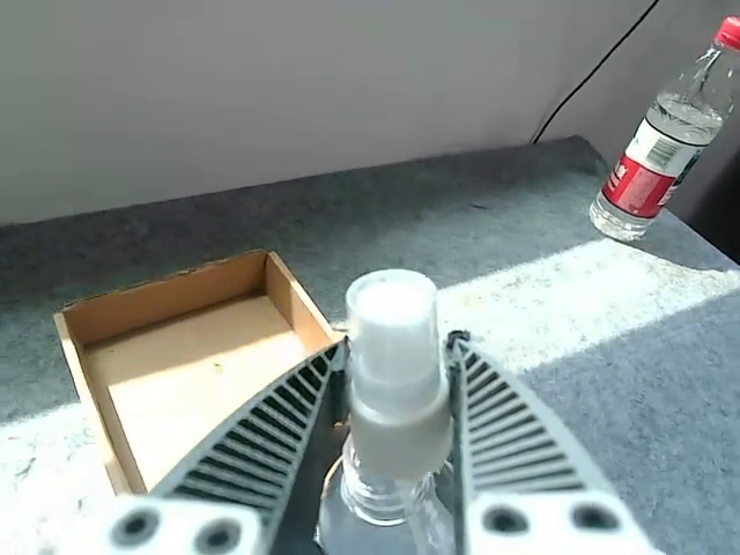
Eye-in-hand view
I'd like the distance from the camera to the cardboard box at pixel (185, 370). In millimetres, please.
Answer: 364
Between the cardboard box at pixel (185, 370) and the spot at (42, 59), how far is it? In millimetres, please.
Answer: 234
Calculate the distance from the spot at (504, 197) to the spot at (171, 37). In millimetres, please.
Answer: 378
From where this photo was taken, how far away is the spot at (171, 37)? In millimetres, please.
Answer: 389
